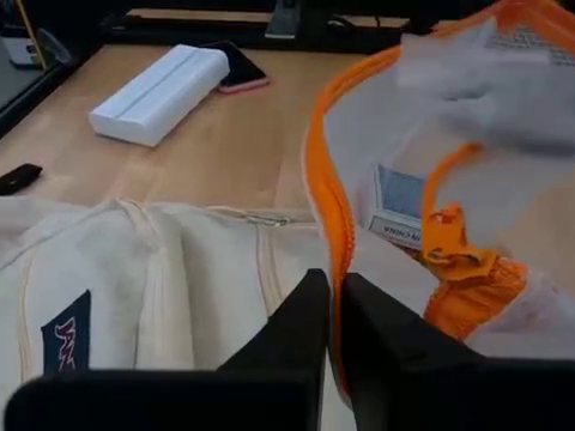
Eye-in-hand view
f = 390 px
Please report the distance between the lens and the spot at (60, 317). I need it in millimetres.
202 mm
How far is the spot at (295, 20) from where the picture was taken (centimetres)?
69.3 cm
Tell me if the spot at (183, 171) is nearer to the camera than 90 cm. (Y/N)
Y
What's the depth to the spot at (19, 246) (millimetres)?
284 mm
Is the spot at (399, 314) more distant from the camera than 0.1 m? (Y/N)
N
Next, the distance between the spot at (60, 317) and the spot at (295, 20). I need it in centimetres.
64.8 cm
